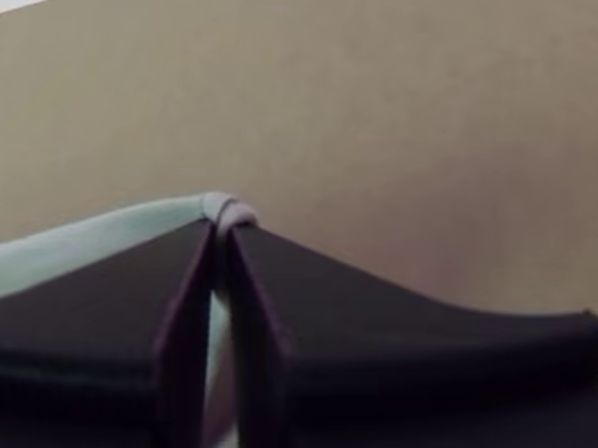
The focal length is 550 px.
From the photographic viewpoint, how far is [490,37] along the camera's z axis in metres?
0.28

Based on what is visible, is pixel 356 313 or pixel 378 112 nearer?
pixel 356 313

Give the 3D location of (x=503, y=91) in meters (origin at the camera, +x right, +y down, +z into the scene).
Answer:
(0.103, -0.061, 0.255)

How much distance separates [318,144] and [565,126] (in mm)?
120

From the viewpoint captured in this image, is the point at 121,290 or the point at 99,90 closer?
the point at 121,290

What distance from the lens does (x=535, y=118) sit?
0.24 m

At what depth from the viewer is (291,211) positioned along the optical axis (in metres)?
0.24

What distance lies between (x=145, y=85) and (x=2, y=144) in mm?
99

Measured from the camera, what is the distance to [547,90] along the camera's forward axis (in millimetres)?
250

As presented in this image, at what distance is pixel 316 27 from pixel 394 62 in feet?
0.20

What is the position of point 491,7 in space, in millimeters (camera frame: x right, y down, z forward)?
(118, -121, 293)

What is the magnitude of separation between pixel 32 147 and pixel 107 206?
0.261 feet

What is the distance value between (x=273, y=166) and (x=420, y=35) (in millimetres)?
116

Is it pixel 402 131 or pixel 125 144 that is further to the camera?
pixel 125 144

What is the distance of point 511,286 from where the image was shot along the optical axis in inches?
7.89

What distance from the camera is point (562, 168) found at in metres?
0.22

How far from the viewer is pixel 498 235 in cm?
21.4

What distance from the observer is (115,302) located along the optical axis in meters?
0.06

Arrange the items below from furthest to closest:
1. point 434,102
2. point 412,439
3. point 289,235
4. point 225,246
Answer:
point 434,102 > point 289,235 > point 225,246 > point 412,439

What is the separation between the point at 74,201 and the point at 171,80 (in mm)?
95

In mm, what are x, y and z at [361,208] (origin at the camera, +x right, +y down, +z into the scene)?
(26, -6, 234)

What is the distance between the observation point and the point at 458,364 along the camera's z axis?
4.3 centimetres

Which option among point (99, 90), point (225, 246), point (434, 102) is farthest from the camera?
point (99, 90)
